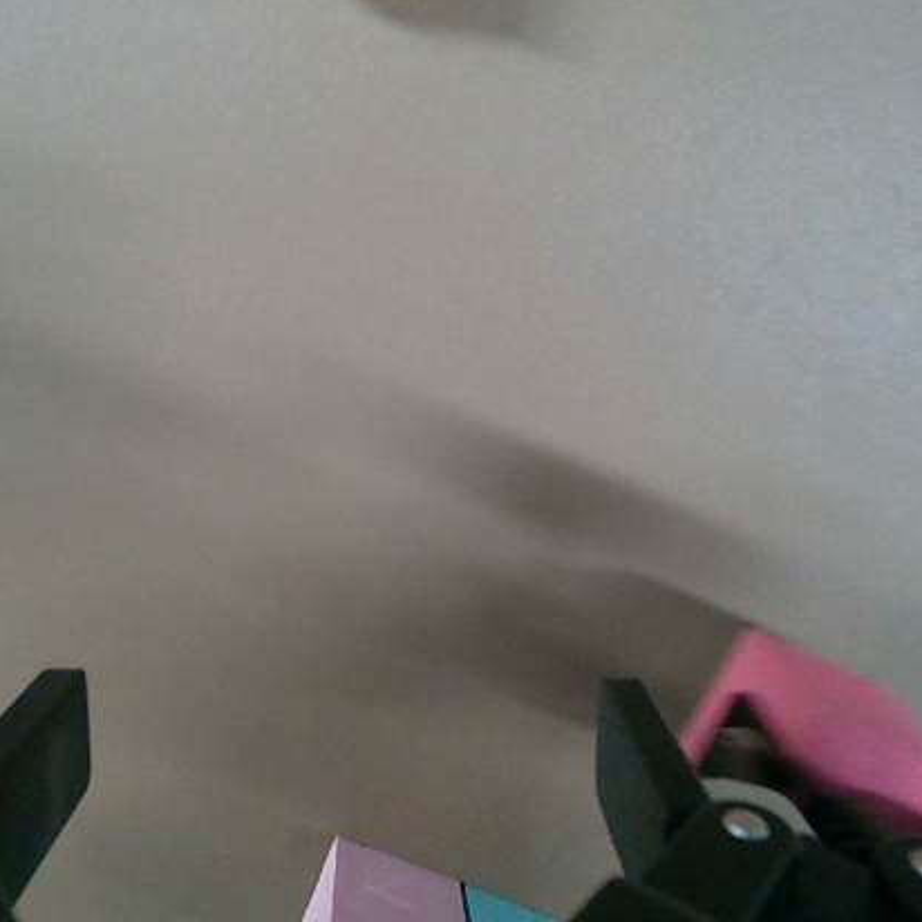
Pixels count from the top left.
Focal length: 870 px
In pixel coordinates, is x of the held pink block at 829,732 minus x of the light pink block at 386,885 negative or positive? Positive
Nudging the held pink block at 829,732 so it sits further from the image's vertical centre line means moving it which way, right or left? Right
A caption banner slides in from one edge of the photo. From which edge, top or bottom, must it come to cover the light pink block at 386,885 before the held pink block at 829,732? Bottom
